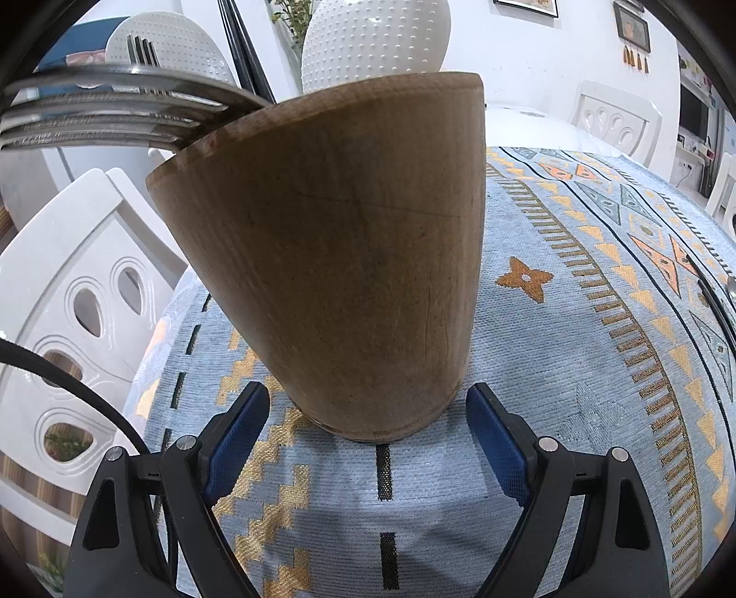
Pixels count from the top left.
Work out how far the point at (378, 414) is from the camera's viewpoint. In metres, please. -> 0.095 metres
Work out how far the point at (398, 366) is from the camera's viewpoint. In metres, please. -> 0.078 metres
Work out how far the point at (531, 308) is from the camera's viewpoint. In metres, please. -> 0.148 metres
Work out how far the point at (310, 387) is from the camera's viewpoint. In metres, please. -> 0.087 metres
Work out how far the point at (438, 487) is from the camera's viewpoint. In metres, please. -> 0.097 metres
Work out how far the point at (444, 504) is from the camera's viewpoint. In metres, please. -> 0.091 metres
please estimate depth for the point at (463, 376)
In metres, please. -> 0.121 metres
